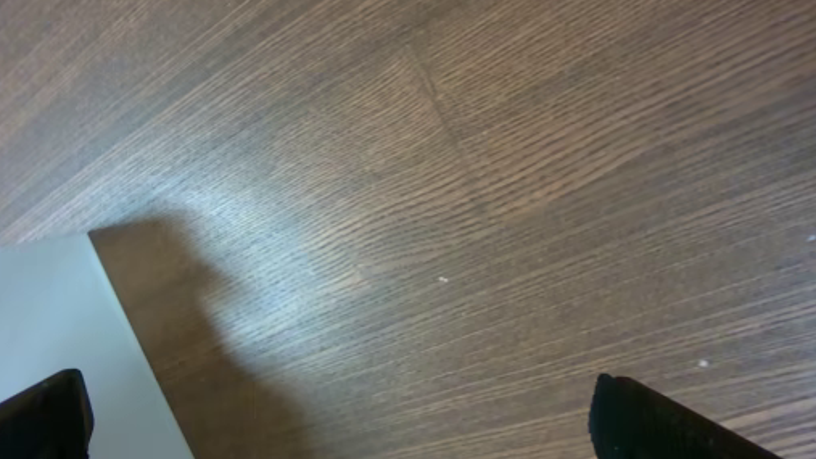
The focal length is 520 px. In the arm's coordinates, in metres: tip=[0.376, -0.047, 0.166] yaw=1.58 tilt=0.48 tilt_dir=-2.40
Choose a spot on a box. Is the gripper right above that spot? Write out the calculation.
Box: pixel (24, 301)
Where the gripper would land: (473, 249)
Error right in the image ≈ -0.241 m
Error up in the image ≈ -0.036 m
Image right, in the arm's axes = (cos(yaw), sin(yaw)) = (cos(1.58), sin(1.58)) = (-0.009, 1.000)
Image up, in the arm's axes = (-sin(yaw), cos(yaw)) = (-1.000, -0.009)
Move = error right × image right + error up × image up = -0.241 × (-0.009, 1.000) + (-0.036) × (-1.000, -0.009) = (0.038, -0.241) m
Target = tip + move = (0.376, -0.047) + (0.038, -0.241) = (0.414, -0.288) m
Length of the move = √(0.038² + (-0.241)²) = 0.244 m
Lined up (within 0.02 m)? 0.244 ≥ 0.02, so no
